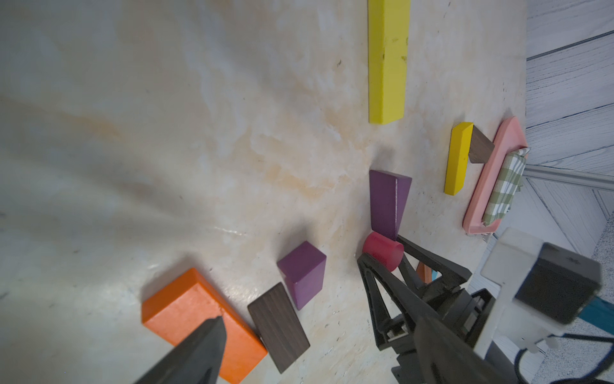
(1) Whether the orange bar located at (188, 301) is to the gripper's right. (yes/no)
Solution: no
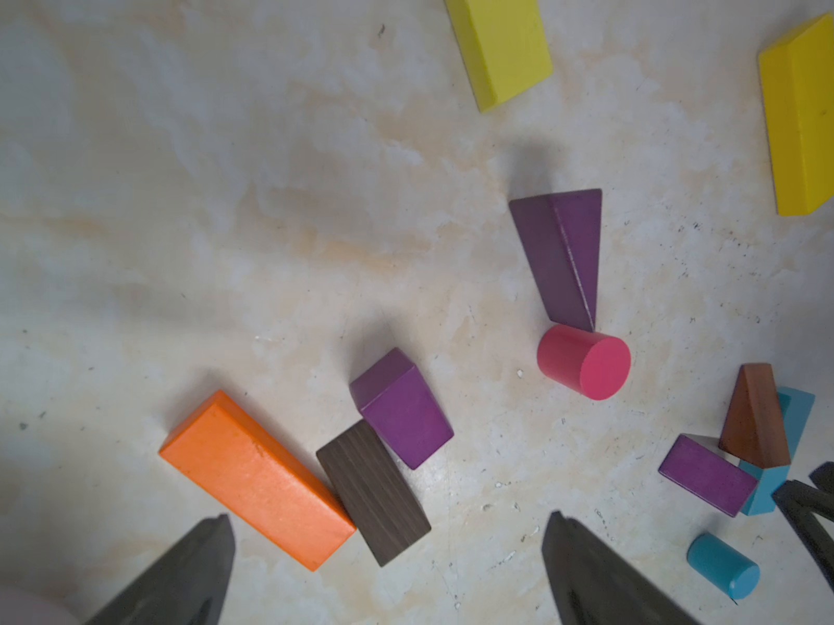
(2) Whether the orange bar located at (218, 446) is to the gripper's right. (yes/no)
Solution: no
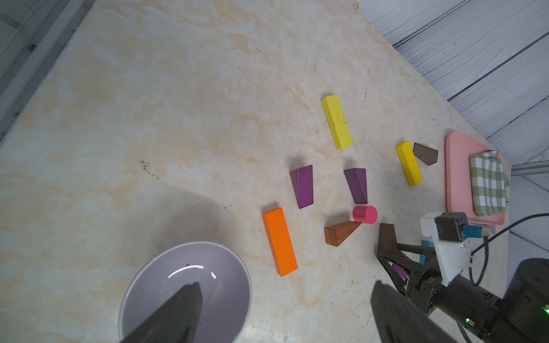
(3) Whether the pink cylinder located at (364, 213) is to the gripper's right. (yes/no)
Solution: yes
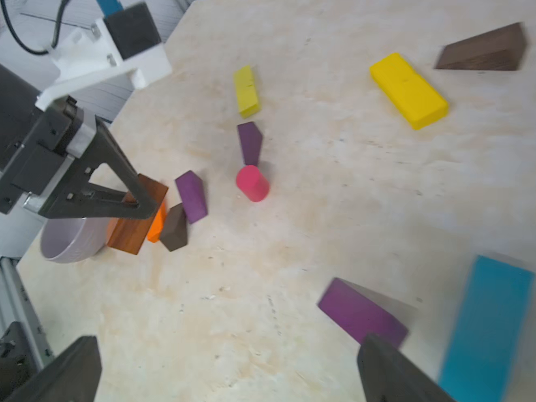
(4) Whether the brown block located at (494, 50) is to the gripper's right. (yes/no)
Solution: yes
